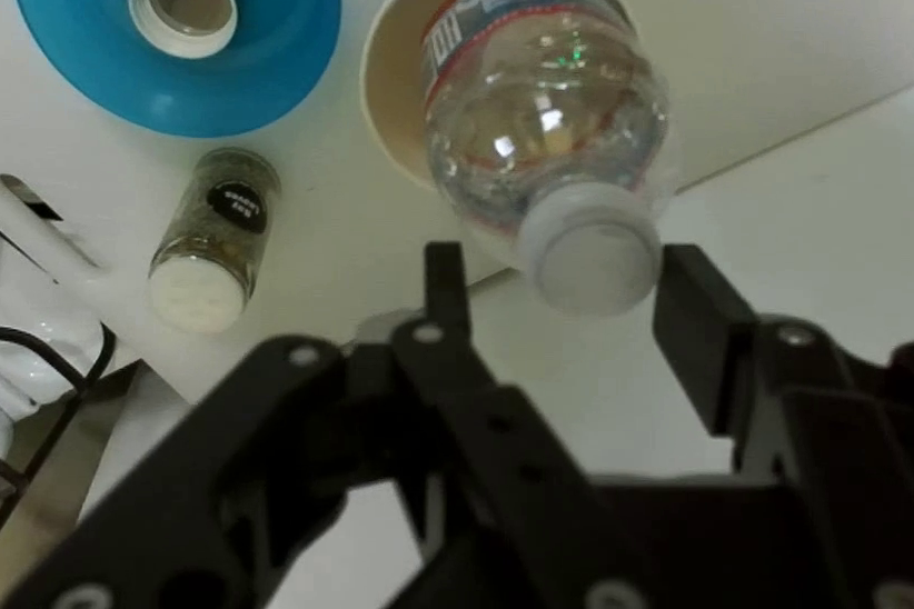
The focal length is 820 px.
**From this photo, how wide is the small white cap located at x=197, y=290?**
Approx. 3.8 centimeters.

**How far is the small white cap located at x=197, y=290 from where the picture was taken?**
Approx. 33.0 centimeters.

